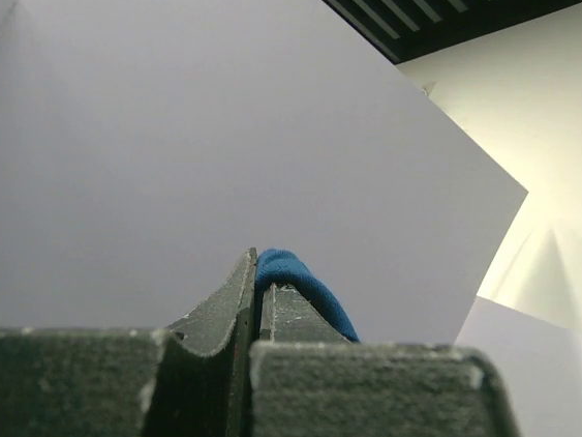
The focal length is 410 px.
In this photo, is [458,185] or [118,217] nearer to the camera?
[118,217]

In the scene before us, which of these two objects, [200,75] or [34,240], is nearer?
[34,240]

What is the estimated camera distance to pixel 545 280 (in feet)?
3.60

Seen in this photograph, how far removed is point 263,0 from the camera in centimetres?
81.0

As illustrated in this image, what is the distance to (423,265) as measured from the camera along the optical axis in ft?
3.39

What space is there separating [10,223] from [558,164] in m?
1.46

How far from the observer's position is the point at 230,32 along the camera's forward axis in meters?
0.79

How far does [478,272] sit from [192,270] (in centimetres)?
77.8

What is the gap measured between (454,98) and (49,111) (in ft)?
5.61

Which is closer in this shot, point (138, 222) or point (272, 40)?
point (138, 222)

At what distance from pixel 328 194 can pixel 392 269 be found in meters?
0.26

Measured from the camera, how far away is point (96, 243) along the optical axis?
0.73m

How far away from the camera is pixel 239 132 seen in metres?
0.82

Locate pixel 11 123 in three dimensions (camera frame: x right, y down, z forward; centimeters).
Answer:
(-47.3, -16.0, 66.6)

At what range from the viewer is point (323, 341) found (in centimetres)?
7.5

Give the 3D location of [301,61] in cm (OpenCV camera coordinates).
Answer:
(2.2, -33.1, 85.1)

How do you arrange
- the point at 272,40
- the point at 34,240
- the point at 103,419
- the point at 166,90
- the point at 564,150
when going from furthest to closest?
the point at 564,150 > the point at 272,40 > the point at 166,90 > the point at 34,240 > the point at 103,419

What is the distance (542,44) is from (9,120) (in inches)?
74.55

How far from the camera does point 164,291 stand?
0.78 m

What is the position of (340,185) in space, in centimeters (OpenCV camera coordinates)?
(11.1, -7.3, 91.2)

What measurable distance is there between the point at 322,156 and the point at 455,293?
54.0 cm

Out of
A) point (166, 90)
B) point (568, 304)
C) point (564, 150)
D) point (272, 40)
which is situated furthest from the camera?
point (564, 150)

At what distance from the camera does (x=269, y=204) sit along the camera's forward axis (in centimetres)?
85.0
